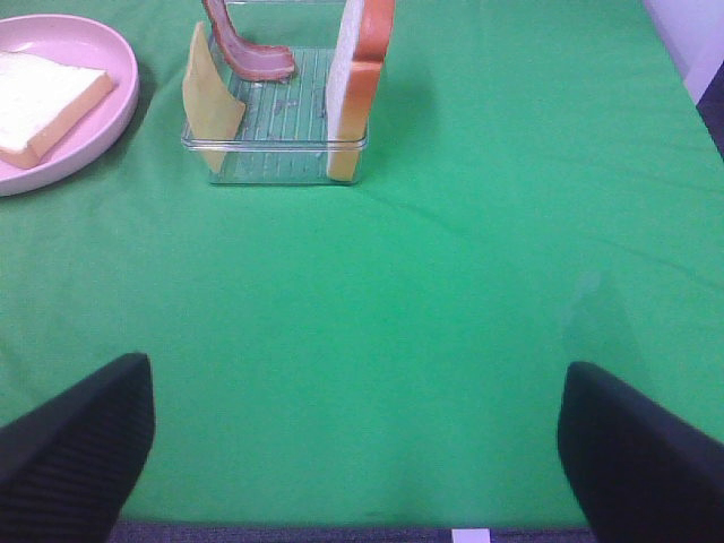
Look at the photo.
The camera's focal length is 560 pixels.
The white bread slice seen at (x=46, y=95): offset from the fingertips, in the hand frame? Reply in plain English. The TCP reaches the white bread slice seen at (x=46, y=95) after a tool-frame translation of 0.244 metres left, 0.026 metres up and 0.374 metres forward.
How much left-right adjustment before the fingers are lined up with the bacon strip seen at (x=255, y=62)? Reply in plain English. Measured left/right from the fingertips, the bacon strip seen at (x=255, y=62) sits 0.086 metres left.
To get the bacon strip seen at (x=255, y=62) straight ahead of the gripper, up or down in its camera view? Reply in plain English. In the camera picture, the jaws need to travel toward the bacon strip seen at (x=255, y=62) by going up.
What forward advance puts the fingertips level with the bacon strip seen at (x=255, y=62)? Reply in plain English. The forward offset of the bacon strip seen at (x=255, y=62) from the gripper's fingertips along the approach axis is 0.433 metres.
